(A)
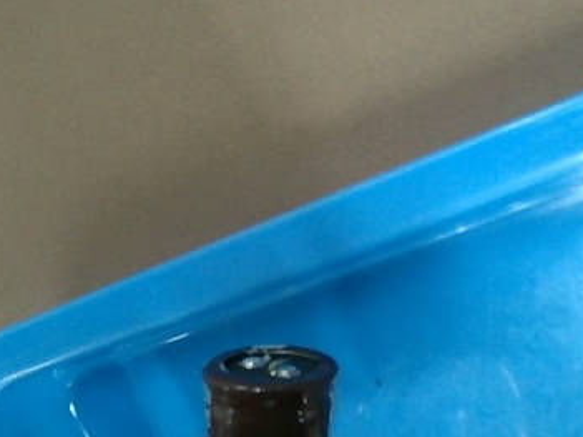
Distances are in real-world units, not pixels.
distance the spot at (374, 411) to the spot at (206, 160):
0.08 m
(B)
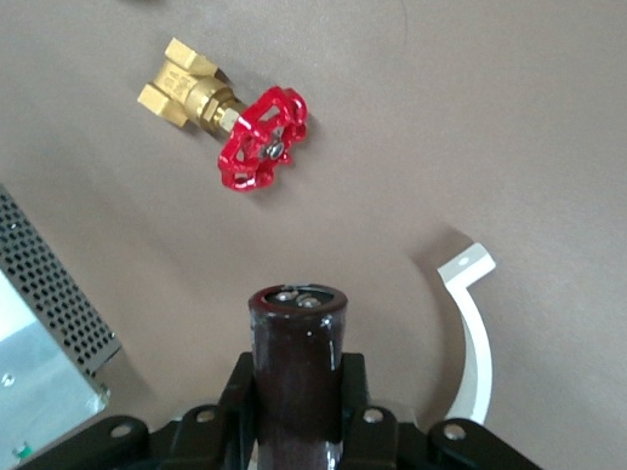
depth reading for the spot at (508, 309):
0.25 m
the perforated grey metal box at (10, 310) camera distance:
0.22 m
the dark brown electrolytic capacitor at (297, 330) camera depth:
0.13 m
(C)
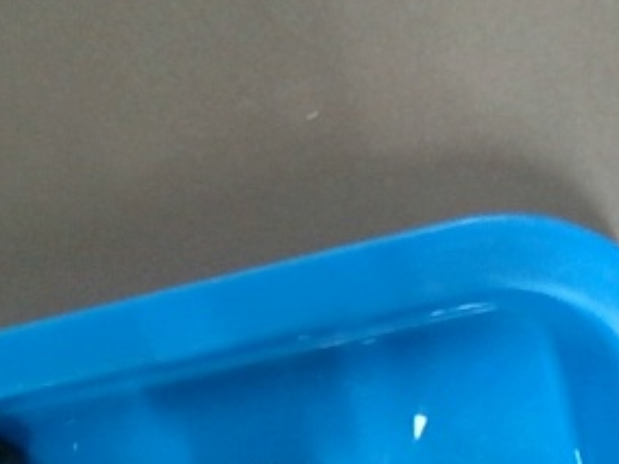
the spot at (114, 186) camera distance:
0.20 m
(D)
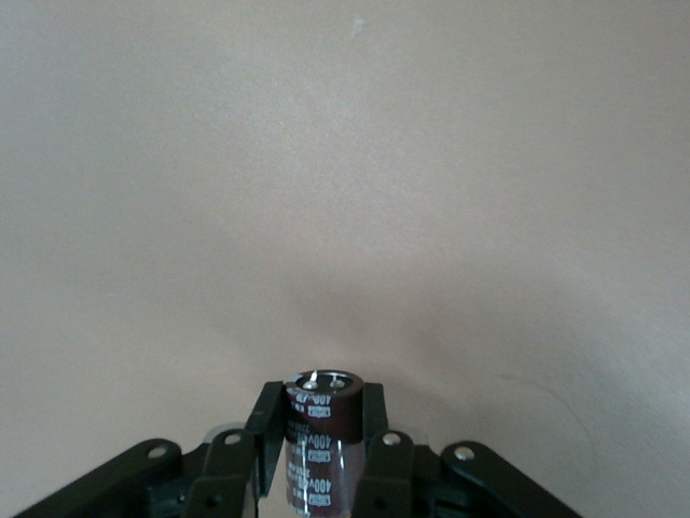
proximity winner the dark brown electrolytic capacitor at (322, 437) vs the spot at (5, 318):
the dark brown electrolytic capacitor at (322, 437)
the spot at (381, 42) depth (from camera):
0.20 m
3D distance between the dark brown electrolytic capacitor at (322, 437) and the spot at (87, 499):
0.07 m
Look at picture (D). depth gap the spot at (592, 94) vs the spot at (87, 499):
0.09 m
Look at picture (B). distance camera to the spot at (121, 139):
0.24 m
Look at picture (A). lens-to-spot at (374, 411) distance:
0.18 m
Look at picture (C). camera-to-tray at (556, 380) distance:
0.18 m
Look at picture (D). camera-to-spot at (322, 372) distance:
0.16 m
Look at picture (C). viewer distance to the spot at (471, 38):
0.18 m
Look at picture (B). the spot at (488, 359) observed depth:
0.23 m
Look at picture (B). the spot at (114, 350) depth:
0.26 m
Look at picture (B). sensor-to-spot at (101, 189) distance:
0.25 m
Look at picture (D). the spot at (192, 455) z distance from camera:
0.12 m
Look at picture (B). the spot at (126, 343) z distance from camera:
0.26 m
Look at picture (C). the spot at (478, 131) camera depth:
0.18 m
